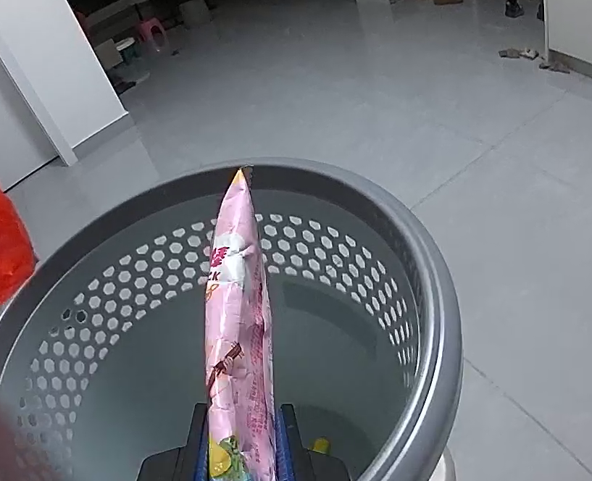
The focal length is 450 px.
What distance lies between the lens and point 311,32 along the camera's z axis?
2.79 meters

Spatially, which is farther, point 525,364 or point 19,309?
point 525,364

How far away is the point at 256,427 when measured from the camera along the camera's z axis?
0.322 feet

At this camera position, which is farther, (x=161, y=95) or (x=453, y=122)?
(x=161, y=95)

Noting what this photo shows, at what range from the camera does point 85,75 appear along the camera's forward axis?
6.814 ft

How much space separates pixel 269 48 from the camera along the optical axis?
2690 mm

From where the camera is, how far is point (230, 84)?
2.37m

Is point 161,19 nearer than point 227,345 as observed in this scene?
No

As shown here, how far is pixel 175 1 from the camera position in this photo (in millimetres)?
4304

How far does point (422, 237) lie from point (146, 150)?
203.4 centimetres

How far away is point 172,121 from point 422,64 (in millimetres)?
1288

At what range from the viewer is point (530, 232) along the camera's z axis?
3.714ft

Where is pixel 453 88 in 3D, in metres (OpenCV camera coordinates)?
(0.705, -0.693, 1.818)

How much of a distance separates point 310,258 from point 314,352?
0.278 feet

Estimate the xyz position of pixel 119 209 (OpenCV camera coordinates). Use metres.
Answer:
(-0.118, -0.024, 0.285)

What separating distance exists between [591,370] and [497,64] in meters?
1.66

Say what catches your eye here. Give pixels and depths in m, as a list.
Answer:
- pink snack wrapper [240, 346]: 0.110 m
- grey basket [428, 288]: 0.175 m

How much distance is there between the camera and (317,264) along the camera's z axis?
0.974 ft
